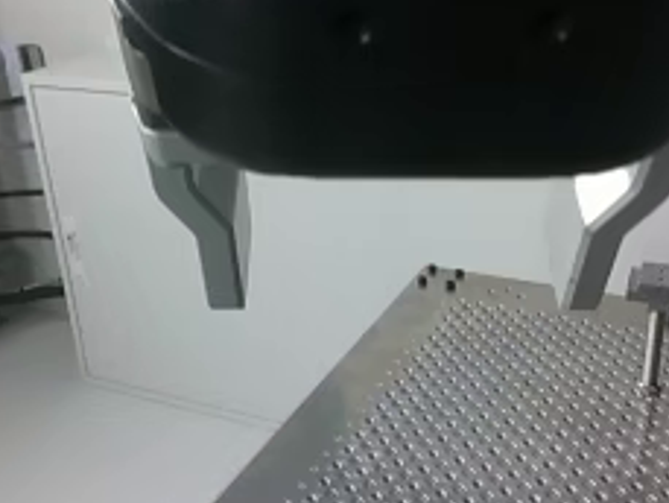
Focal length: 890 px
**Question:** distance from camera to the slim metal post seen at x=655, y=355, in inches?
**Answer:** 27.7 in

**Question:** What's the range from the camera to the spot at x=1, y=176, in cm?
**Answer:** 213.7 cm

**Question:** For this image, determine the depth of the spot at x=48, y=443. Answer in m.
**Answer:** 1.781 m

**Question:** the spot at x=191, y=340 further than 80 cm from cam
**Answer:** yes

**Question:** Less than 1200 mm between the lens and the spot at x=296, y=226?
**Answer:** no

